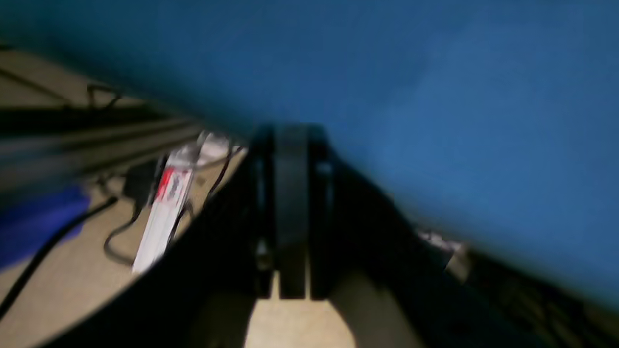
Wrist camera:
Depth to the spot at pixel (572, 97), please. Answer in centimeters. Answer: 17.7
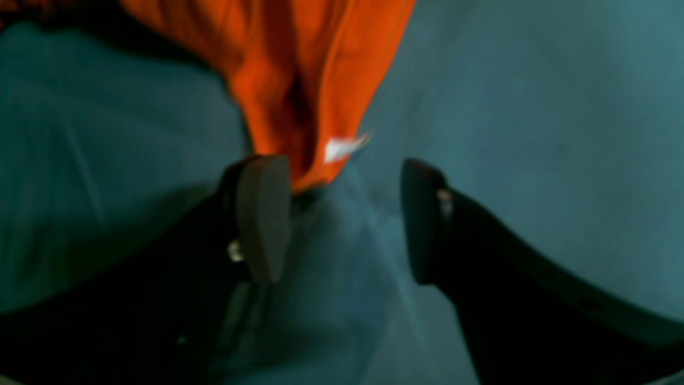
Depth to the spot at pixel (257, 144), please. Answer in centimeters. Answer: 16.0
